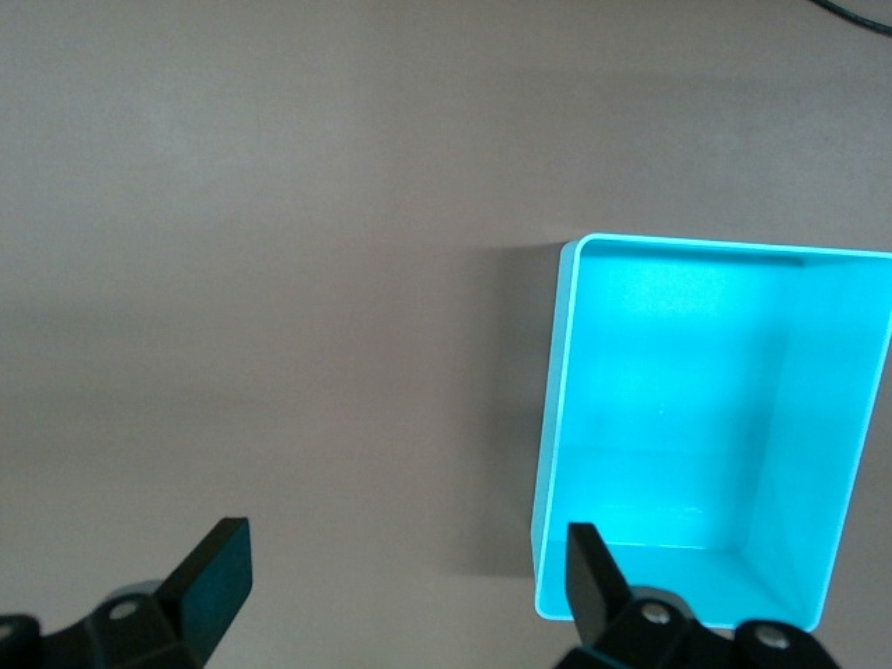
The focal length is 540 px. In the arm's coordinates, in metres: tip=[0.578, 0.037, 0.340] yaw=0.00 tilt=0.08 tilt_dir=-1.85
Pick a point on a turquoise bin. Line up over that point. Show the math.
Turquoise bin: pixel (717, 365)
Spot straight below the gripper: (441, 330)
Gap right in the picture ~ 0.259 m
Gap up in the picture ~ -0.036 m
Picture right, in the arm's axes = (cos(yaw), sin(yaw)) = (cos(0.00), sin(0.00)) = (1.000, 0.000)
Picture up, in the arm's axes = (-sin(yaw), cos(yaw)) = (0.000, 1.000)
Move = gap right * picture right + gap up * picture up = 0.259 * (1.000, 0.000) + (-0.036) * (0.000, 1.000) = (0.259, -0.036) m
Target = tip + move = (0.578, 0.037) + (0.259, -0.036) = (0.837, 0.001) m
Distance to move = sqrt(0.259**2 + (-0.036)**2) = 0.261 m
Lined up to begin with (within 0.02 m)? 0.261 >= 0.02, so no
